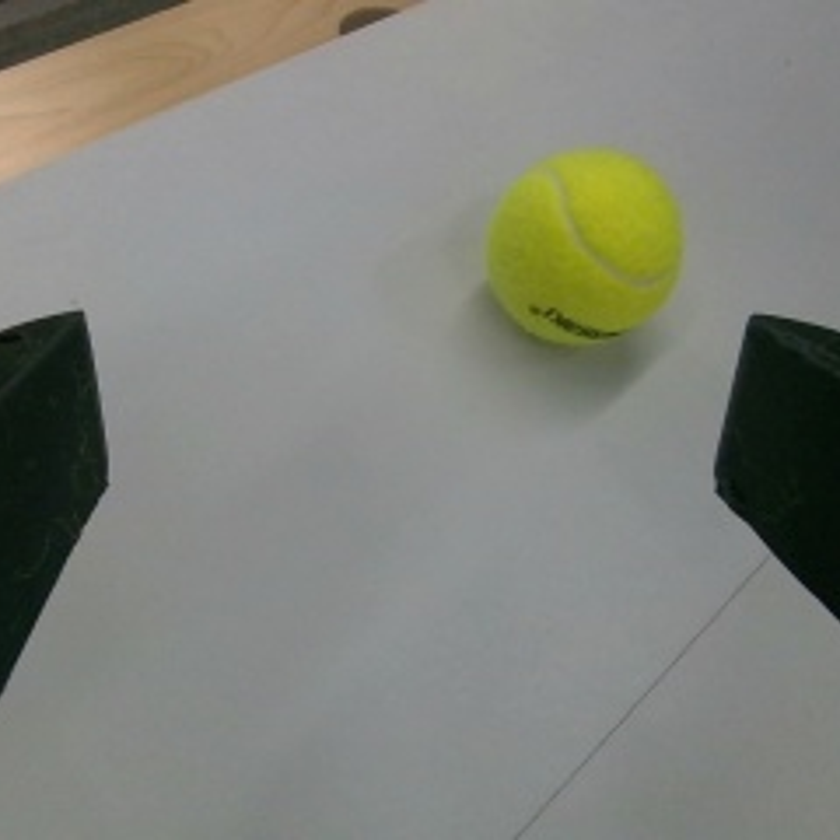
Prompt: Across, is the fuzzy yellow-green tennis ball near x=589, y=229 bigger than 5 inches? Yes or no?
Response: no

